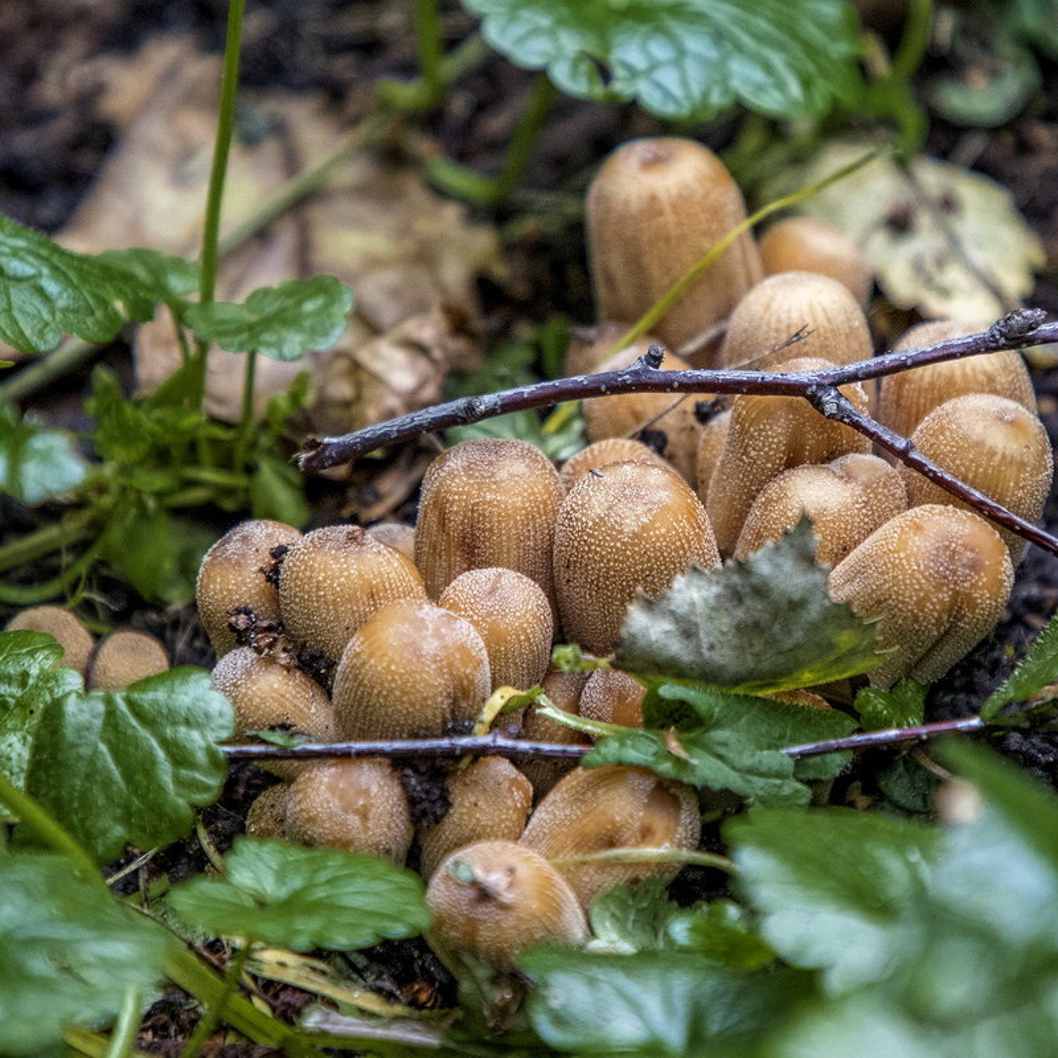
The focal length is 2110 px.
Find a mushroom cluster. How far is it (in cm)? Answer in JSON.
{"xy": [610, 552], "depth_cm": 25.9}
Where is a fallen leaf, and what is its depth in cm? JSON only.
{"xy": [929, 230], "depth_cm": 36.5}
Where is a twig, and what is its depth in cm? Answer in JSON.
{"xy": [557, 749], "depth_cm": 24.9}
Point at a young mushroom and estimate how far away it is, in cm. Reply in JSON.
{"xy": [665, 236], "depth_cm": 31.2}
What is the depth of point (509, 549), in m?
0.27
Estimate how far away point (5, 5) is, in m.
0.42
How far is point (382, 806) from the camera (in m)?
0.25
